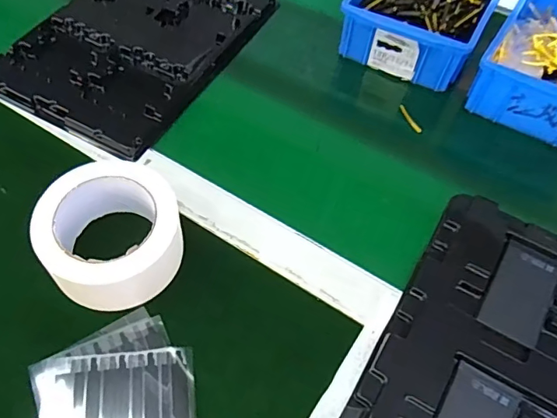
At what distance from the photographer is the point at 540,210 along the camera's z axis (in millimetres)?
549

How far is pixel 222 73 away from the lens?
537mm

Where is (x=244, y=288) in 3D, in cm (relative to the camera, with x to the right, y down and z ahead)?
(-3.0, 6.6, 39.9)

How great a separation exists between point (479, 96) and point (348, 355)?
0.296 metres

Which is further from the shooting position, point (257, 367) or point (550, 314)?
point (550, 314)

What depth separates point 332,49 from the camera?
581 mm

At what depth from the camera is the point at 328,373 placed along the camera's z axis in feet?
1.192

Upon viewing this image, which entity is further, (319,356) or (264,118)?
(264,118)

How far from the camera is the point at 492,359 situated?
1.223 feet

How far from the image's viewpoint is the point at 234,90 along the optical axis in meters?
0.539

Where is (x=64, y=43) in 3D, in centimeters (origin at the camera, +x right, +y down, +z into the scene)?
(-24.9, -19.2, 54.7)

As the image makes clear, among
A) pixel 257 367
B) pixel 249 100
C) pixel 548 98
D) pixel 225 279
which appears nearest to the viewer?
pixel 257 367

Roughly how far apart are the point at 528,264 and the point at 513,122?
159 mm

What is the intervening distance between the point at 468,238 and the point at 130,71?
1.253 ft

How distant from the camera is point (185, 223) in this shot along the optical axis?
0.421 metres

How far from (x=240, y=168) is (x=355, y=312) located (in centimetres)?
23.3

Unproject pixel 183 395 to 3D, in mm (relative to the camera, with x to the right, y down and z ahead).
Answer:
(-70, 137, 345)

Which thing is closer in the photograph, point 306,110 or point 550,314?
point 550,314

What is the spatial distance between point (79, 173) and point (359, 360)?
267 mm

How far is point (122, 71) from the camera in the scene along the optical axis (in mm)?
530

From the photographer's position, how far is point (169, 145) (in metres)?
0.503

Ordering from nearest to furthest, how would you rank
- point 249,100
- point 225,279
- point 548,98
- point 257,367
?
point 257,367, point 225,279, point 548,98, point 249,100

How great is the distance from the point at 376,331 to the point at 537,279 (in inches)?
5.59
